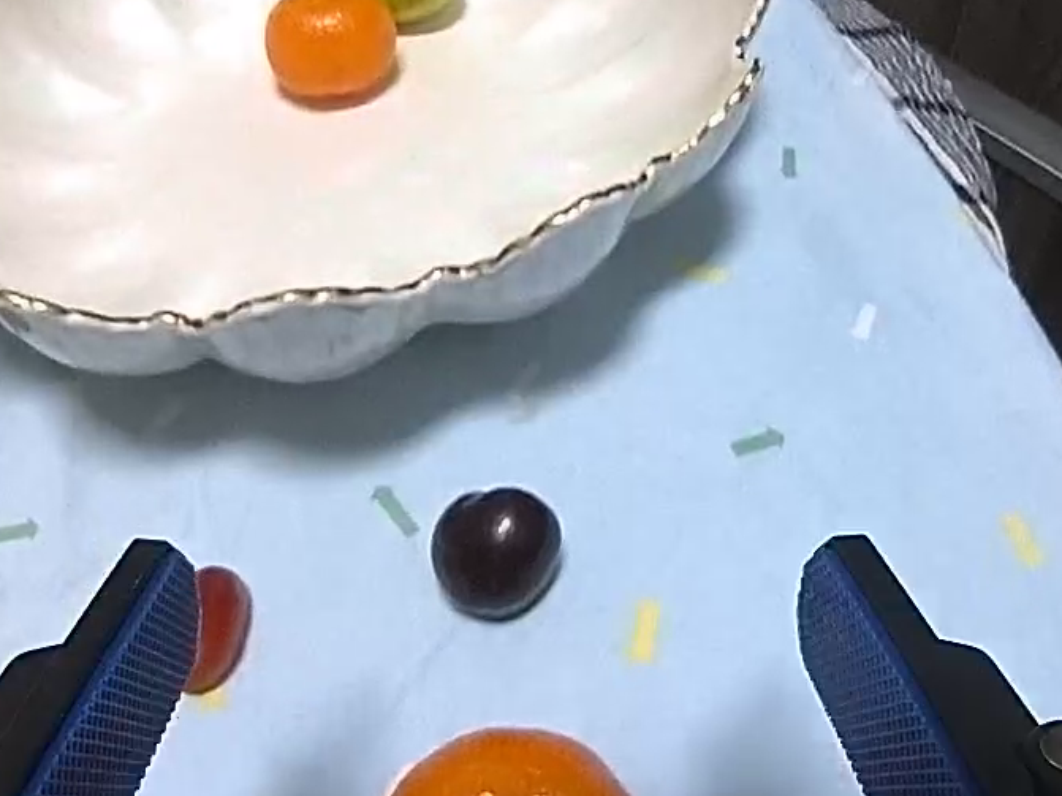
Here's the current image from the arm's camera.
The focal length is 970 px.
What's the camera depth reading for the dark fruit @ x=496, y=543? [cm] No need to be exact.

The camera depth at the dark fruit @ x=496, y=543 is 19 centimetres.

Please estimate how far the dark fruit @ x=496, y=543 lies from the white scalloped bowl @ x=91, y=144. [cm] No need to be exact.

The 3D distance between the dark fruit @ x=496, y=543 and the white scalloped bowl @ x=91, y=144 comes to 22 centimetres.

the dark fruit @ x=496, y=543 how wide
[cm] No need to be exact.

The breadth of the dark fruit @ x=496, y=543 is about 3 centimetres.

